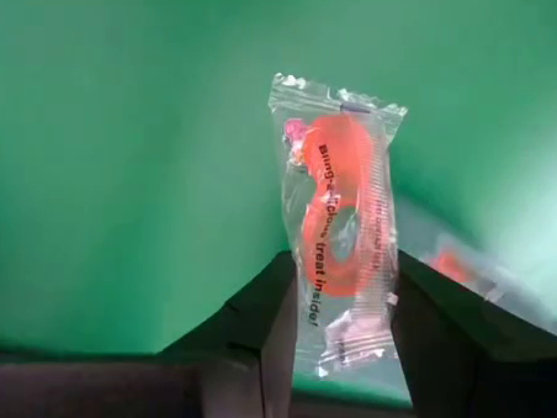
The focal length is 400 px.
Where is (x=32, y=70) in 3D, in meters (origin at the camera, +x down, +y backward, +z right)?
(-0.056, -0.167, -0.100)

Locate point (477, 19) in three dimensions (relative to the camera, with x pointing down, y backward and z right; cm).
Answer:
(-8.3, -17.0, 8.7)

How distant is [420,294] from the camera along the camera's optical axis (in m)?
0.078

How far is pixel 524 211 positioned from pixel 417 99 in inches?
4.79

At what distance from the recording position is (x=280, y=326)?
0.072m

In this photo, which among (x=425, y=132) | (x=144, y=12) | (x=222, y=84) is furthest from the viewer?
(x=425, y=132)

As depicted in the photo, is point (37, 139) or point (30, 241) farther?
point (30, 241)

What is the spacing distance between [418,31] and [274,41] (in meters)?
0.063

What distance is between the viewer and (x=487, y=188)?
0.766 feet

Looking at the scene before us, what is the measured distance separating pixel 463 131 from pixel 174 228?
0.546 feet

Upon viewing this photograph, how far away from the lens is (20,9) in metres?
0.153

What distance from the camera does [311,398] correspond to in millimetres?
380

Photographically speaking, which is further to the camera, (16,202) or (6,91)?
(16,202)

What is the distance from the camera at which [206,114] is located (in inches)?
7.34

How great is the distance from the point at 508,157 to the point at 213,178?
0.165m

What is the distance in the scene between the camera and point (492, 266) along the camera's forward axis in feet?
0.894

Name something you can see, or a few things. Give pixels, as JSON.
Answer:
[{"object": "clear-wrapped candy", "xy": [338, 221]}]

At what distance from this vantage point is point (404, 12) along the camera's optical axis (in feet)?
0.544
